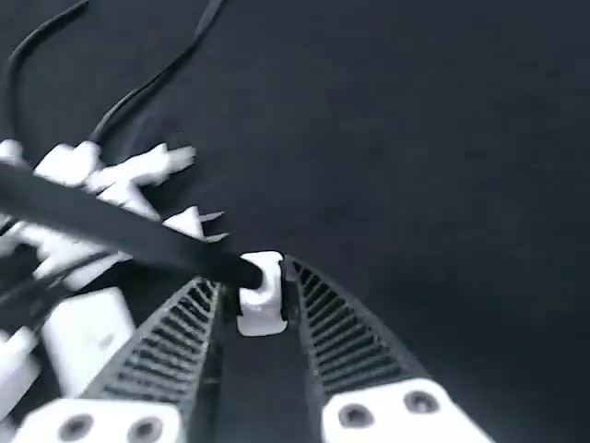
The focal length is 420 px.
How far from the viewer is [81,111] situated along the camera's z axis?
25.6 cm

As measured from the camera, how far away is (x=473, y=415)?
0.626ft

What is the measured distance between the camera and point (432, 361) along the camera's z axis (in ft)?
0.655

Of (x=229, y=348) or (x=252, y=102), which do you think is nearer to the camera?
(x=229, y=348)

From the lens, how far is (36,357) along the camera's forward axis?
0.680 ft

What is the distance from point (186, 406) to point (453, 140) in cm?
21.2

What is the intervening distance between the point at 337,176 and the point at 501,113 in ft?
0.342

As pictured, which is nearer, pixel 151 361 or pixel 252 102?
pixel 151 361

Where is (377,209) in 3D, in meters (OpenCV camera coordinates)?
(0.047, -0.002, 0.228)

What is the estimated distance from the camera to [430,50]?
26.4cm

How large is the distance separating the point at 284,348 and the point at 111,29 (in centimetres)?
23.3

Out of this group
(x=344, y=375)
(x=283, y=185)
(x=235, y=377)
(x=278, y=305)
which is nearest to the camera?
(x=344, y=375)

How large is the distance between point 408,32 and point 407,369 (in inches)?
9.51

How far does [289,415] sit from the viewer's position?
0.636ft

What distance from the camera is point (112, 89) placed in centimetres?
26.1

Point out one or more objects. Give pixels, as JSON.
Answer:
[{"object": "black cable", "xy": [111, 226]}]

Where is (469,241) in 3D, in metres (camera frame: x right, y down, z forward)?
(0.094, 0.014, 0.220)

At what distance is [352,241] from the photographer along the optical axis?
222mm
